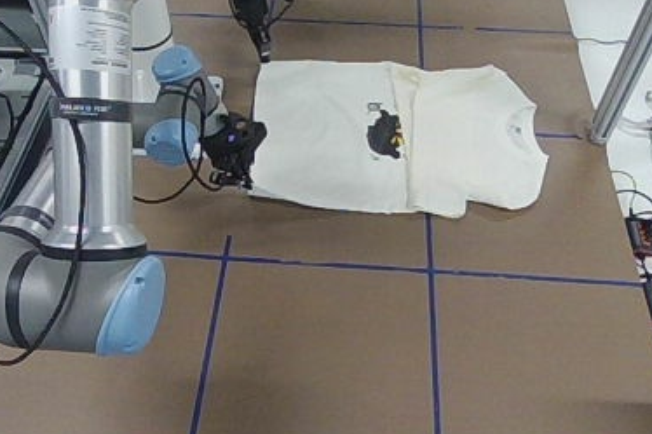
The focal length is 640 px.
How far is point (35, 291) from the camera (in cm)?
70.2
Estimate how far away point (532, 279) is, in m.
1.232
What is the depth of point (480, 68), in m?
1.575
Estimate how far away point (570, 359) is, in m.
1.130
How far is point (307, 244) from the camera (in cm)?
127.8
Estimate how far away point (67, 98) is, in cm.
66.9
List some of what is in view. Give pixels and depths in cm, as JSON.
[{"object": "cream long-sleeve cat shirt", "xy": [353, 136], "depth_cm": 145.3}, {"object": "small black relay board", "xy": [644, 232], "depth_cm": 138.2}]
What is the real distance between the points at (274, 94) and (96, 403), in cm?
83.8
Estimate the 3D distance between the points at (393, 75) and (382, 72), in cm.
2.8
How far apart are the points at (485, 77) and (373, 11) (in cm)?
39.3
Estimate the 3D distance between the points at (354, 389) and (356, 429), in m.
0.072
